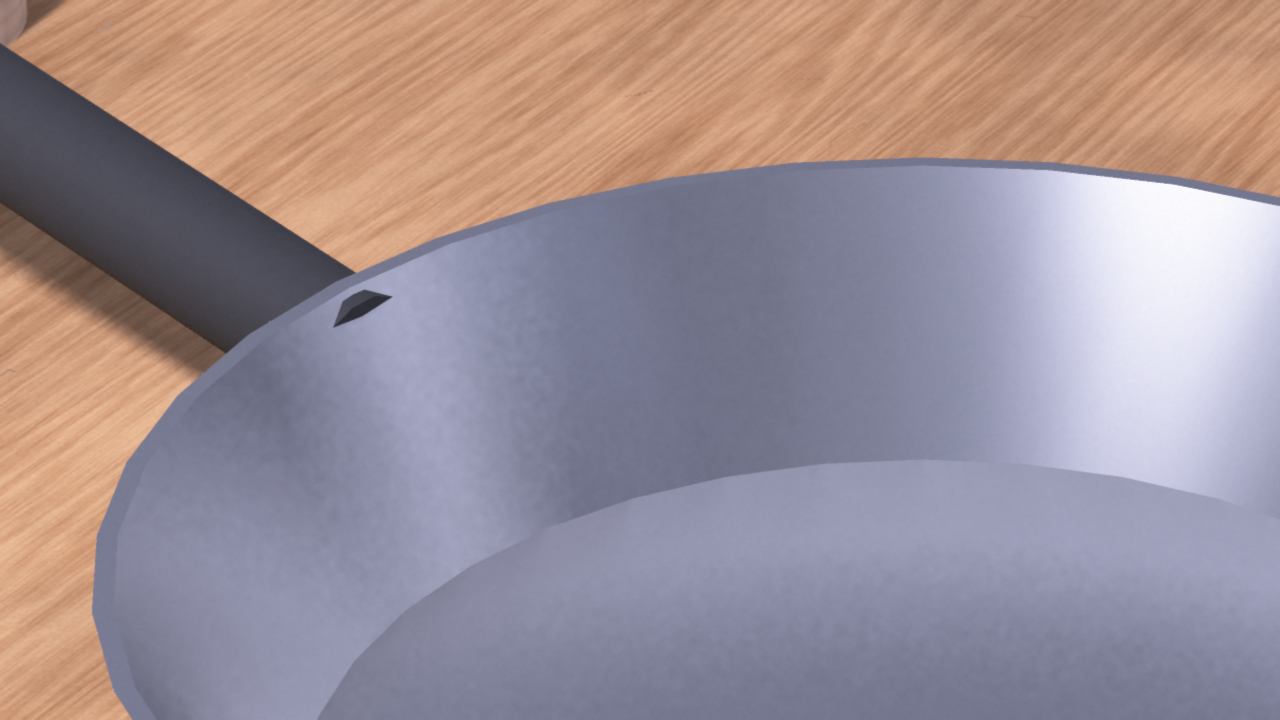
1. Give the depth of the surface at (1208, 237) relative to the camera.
82.0 centimeters
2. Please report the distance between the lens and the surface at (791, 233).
82.8 centimeters
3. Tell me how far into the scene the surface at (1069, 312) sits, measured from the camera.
82.6 centimeters
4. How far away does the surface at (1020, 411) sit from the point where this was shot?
82.7 centimeters
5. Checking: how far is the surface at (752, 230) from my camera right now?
82.7 centimeters
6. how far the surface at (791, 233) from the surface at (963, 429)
4.2 centimeters
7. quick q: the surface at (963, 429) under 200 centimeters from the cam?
yep
